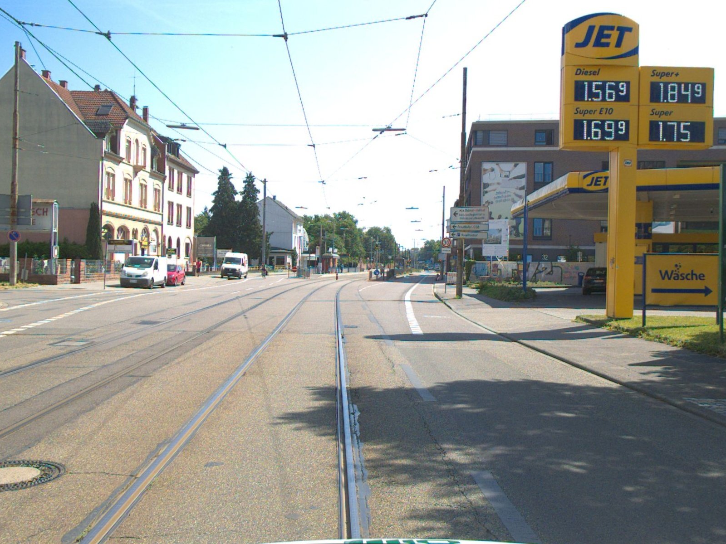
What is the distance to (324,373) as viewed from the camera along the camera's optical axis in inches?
406

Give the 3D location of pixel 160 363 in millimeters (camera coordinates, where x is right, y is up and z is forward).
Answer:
(-3000, -1302, 10881)

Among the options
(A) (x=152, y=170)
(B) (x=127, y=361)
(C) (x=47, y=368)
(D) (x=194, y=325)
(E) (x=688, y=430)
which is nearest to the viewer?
(E) (x=688, y=430)

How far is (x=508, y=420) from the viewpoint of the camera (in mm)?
7269

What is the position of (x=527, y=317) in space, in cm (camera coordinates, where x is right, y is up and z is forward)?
(525, -139, 2336)

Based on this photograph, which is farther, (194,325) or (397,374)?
(194,325)

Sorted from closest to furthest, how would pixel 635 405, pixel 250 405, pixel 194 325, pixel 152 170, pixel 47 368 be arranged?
pixel 250 405 < pixel 635 405 < pixel 47 368 < pixel 194 325 < pixel 152 170

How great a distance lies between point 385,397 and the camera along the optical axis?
27.7 feet

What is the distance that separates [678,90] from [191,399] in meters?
16.8

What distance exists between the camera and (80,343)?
528 inches

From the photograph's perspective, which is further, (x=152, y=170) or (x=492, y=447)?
(x=152, y=170)

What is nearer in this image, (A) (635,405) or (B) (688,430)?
(B) (688,430)

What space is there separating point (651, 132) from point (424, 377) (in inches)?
515

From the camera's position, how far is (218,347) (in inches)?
515

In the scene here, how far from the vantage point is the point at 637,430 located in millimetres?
6980

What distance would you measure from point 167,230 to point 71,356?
64.7 metres

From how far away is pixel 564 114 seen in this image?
65.6ft

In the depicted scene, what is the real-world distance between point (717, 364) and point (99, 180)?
52.6 meters

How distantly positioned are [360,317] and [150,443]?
16.0 meters

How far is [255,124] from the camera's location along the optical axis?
37.3 meters

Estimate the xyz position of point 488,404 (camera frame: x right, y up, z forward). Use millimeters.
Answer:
(1376, -1389, 8047)

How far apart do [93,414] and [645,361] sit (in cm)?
880

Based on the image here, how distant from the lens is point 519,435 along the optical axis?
22.0 ft
